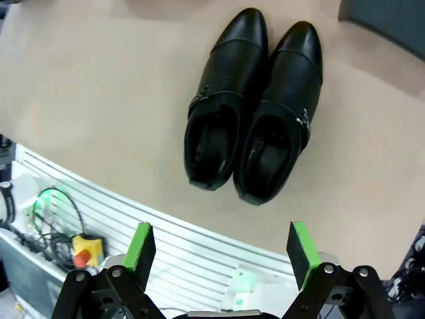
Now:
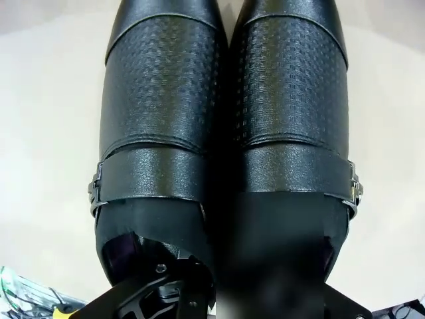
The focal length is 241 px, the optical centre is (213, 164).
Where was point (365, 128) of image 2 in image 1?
[331, 115]
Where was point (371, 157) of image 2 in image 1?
[334, 132]
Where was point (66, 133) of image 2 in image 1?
[172, 83]
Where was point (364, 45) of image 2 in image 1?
[336, 71]
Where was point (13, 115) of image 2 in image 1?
[137, 65]
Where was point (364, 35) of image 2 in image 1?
[337, 66]
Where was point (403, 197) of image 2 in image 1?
[358, 167]
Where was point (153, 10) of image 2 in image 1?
[238, 36]
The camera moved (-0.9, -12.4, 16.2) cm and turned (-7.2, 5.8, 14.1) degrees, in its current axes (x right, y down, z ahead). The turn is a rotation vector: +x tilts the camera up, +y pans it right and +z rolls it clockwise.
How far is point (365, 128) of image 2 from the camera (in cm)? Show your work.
Match in image 1: (331, 115)
Lens distortion: too large to triangulate
Depth by eye: about 17.3 cm
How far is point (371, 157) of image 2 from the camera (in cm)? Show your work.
Match in image 1: (334, 132)
Lens distortion: too large to triangulate
Depth by eye: about 18.0 cm
